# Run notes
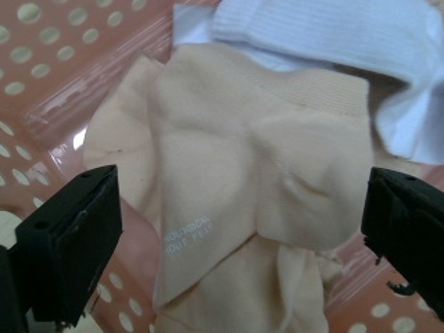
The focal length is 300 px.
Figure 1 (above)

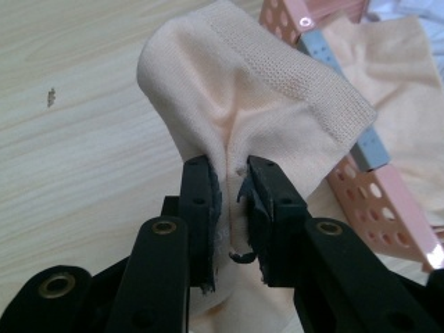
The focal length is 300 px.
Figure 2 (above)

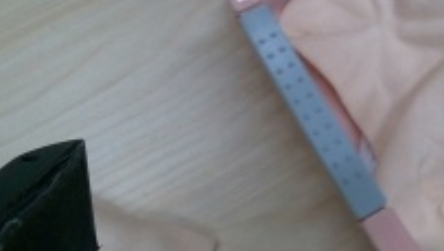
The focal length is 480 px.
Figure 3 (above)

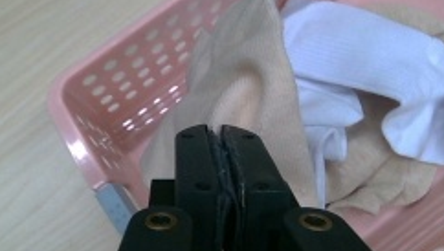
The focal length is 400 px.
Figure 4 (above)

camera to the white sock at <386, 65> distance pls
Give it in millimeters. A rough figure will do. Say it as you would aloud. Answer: Two hundred forty-seven millimetres.
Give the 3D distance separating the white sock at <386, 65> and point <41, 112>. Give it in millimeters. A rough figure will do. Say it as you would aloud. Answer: Two hundred forty-three millimetres.
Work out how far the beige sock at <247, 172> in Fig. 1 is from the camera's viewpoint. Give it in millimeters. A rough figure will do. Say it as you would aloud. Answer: One hundred twenty-three millimetres.
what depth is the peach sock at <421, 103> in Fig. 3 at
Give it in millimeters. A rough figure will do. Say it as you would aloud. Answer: Two hundred ten millimetres.
